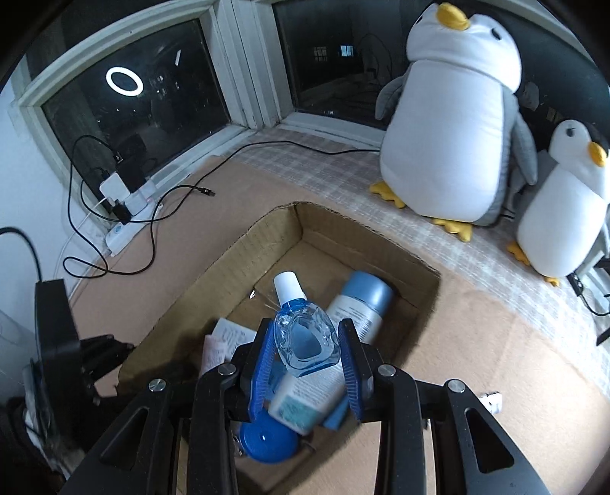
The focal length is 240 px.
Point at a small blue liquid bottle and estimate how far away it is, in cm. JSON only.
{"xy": [304, 330], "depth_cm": 11.3}
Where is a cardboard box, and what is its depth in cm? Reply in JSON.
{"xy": [308, 239], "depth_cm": 26.8}
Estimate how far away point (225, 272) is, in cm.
21.2
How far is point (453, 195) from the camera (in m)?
0.21
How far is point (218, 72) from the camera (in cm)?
36.1
